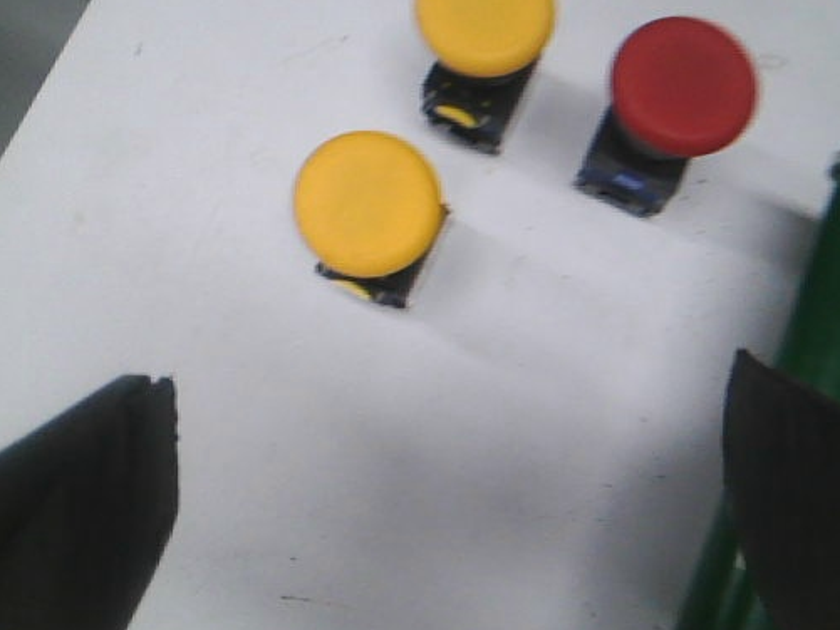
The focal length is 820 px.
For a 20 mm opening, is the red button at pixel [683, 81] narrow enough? no
